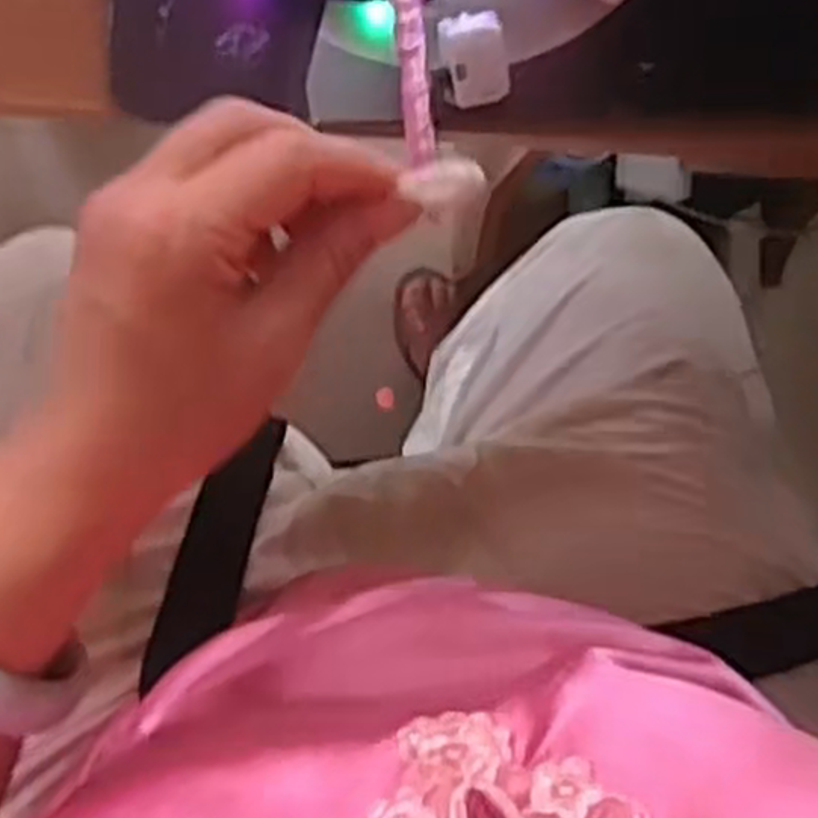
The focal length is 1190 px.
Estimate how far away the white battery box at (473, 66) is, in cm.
37.1
